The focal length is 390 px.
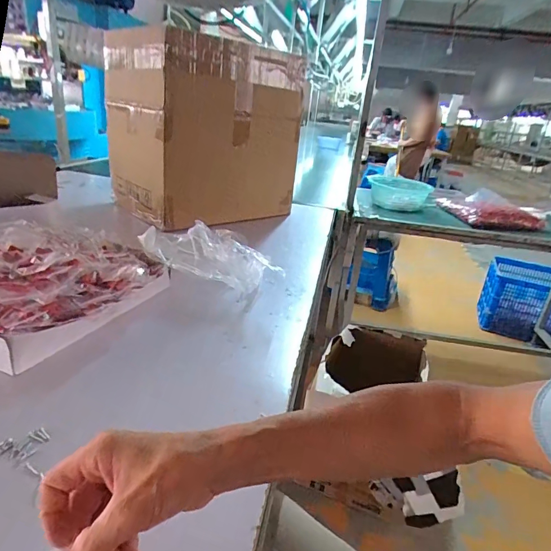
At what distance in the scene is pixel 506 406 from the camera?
33.0 cm

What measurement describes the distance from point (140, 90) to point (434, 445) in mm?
1124

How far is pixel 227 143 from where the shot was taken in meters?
1.378

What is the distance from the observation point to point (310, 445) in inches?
12.67

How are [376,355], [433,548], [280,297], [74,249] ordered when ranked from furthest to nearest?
[376,355], [433,548], [280,297], [74,249]

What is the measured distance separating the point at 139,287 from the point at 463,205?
160.3 centimetres

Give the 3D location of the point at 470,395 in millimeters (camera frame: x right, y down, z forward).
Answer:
(171, 105, 343)

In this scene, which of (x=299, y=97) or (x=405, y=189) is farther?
(x=405, y=189)

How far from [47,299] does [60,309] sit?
21 mm

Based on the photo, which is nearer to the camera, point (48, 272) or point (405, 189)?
point (48, 272)

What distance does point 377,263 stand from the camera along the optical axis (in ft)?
8.690

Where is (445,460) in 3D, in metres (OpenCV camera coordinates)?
(0.151, 0.163, 0.346)

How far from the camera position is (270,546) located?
17.32 inches

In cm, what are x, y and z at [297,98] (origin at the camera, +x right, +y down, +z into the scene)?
(7.5, -61.3, 135.9)

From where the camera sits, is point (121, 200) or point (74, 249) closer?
point (74, 249)

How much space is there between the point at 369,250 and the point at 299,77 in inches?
59.75

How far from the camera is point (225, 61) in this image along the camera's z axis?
3.694 ft

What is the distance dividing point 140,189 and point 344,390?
87.4cm

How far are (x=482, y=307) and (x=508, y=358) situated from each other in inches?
20.96

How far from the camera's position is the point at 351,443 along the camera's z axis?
33.3 centimetres

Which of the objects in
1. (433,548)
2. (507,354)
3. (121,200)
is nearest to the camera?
(433,548)

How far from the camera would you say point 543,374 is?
210.5cm

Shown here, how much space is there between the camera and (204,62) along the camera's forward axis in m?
1.097
